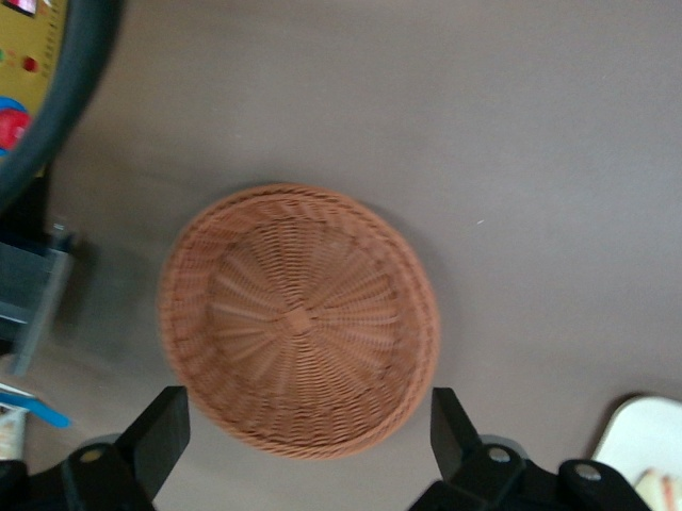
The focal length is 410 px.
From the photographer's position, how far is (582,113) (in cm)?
37.4

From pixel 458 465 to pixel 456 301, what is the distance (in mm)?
331

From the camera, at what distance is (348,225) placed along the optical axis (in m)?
0.400

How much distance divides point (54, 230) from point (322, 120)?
0.359m

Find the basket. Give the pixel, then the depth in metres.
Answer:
[299,319], 0.453 metres

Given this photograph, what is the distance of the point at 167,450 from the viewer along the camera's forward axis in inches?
5.15

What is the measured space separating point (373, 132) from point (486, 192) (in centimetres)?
12.6

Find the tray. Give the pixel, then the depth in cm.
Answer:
(639, 431), 42.3 cm

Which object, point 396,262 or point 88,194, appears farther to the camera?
point 88,194

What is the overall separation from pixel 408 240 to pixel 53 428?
1.828ft

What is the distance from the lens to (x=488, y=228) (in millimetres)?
410

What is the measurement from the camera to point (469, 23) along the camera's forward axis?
376mm

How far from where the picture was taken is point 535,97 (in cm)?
37.8

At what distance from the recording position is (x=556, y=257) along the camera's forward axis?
40.3 centimetres

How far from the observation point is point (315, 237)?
43.4 cm

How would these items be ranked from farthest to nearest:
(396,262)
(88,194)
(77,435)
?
(77,435) → (88,194) → (396,262)

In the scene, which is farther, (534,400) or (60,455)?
(60,455)

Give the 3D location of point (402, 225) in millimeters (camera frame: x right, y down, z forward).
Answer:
(60, -37, 425)

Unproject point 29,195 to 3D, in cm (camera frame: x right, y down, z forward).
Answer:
(-36.1, -7.5, 47.1)
